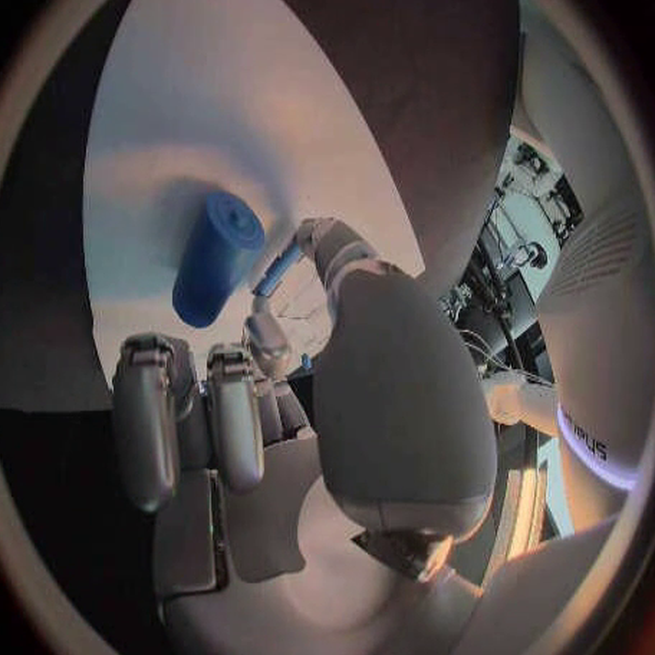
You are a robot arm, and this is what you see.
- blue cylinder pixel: (214, 260)
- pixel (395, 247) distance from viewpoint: 8.2 inches
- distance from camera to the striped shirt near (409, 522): Can't see any striped shirt
